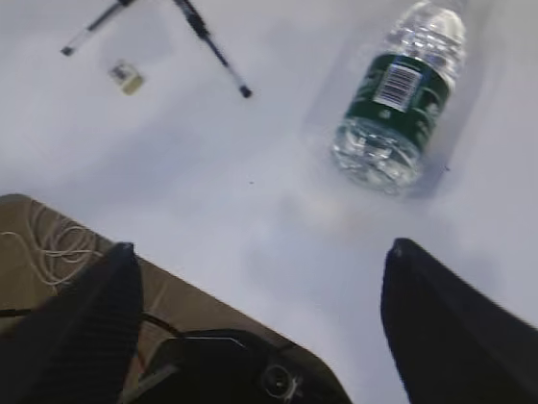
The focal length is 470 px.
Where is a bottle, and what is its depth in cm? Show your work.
Position in the image: (383, 134)
Opposite edges: (370, 63), (448, 93)
Size in the image = √((448 - 370)² + (93 - 63)²) = 84 px
Real size ≈ 5.8 cm
Depth = focal length · real size / size in the image = 470 · 5.8 / 84 = 32.5 cm
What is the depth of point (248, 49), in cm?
44.7
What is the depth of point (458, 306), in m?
0.085
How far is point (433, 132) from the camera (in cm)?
36.3
